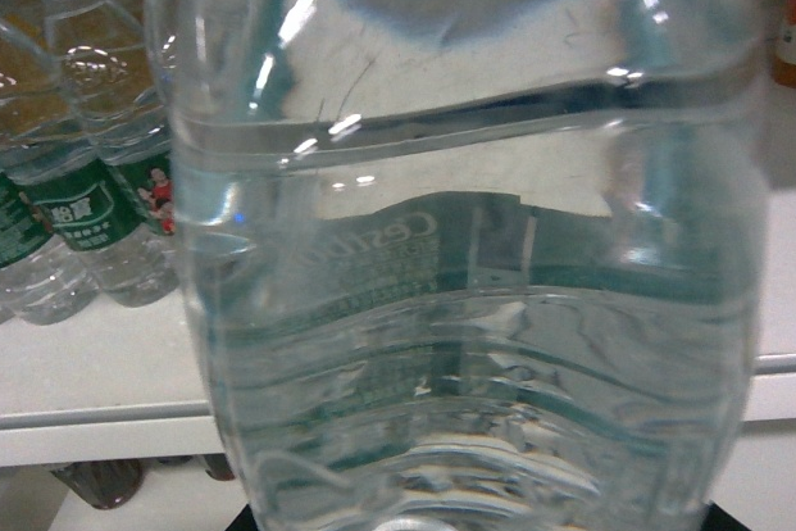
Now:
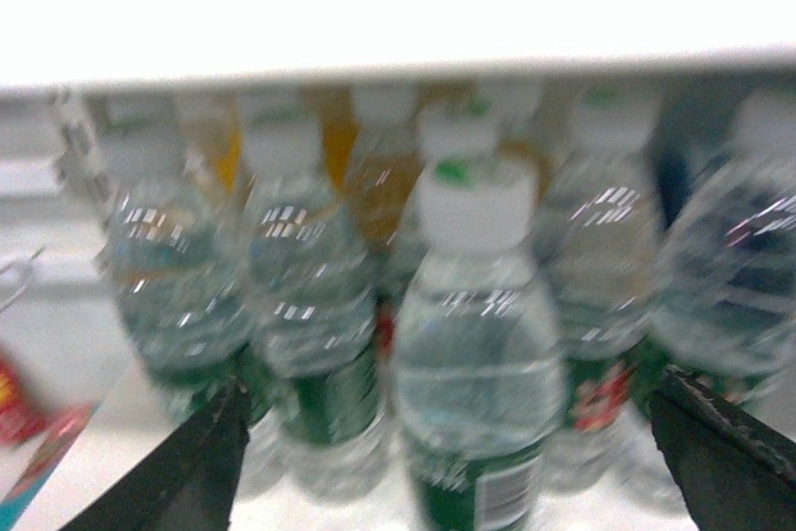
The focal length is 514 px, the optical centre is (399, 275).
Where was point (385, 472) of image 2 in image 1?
[99, 301]
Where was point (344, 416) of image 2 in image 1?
[3, 246]
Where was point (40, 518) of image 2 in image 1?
out of view
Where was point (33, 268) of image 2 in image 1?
out of view
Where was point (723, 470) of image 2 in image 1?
on the gripper
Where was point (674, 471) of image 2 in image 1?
on the gripper
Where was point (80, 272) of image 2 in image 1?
out of view
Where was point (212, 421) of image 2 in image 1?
on the gripper
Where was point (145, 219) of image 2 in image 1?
out of view
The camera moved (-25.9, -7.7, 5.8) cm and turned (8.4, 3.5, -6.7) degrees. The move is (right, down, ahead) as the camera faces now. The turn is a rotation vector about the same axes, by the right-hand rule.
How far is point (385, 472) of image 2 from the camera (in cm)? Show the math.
Same point in image 1: (99, 301)
Lens distortion: small
Corrected for the turn = (99, 301) rotated by (-8.4, -3.5, 6.7) degrees = (45, 341)
Shift in x = 45 - 385 = -340 px
Pixels from centre = 45 - 399 = -354 px
Depth = (focal length * move right - pixels from centre * move ahead) / shift = (514 * (-25.9) - (-354) * 5.8) / (-340) = (-13312.6 - (-2053.2)) / (-340) = -11259.4 / (-340) = 33.1 cm
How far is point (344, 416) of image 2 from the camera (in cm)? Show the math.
Same point in image 1: (3, 246)
Lens distortion: small
Corrected for the turn = (3, 246) rotated by (-8.4, -3.5, 6.7) degrees = (-46, 272)
Shift in x = -46 - 344 = -390 px
Pixels from centre = -46 - 399 = -445 px
Depth = (focal length * move right - pixels from centre * move ahead) / shift = (514 * (-25.9) - (-445) * 5.8) / (-390) = (-13312.6 - (-2581)) / (-390) = -10731.6 / (-390) = 27.5 cm
